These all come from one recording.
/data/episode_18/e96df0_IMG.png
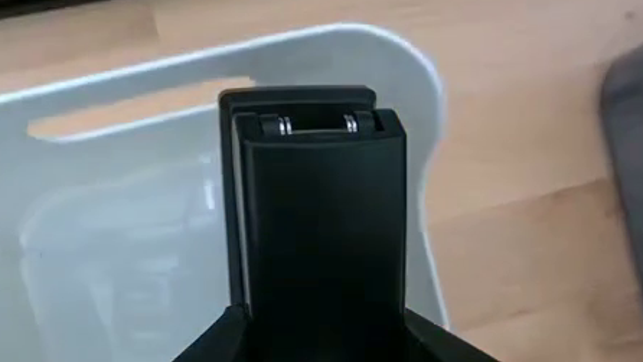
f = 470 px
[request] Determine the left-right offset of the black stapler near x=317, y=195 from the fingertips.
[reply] 0.3 centimetres to the left
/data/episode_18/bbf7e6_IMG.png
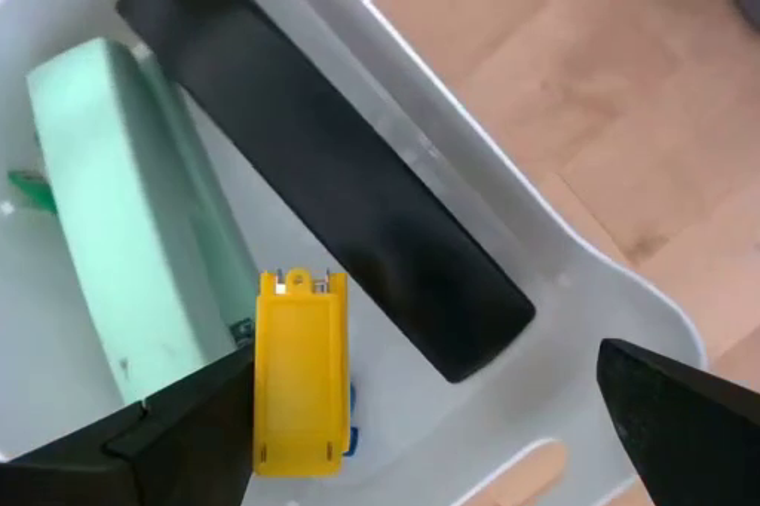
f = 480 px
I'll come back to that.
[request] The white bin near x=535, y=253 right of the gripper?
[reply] yes
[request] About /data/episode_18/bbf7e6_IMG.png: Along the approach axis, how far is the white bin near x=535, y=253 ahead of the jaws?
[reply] 7.3 centimetres
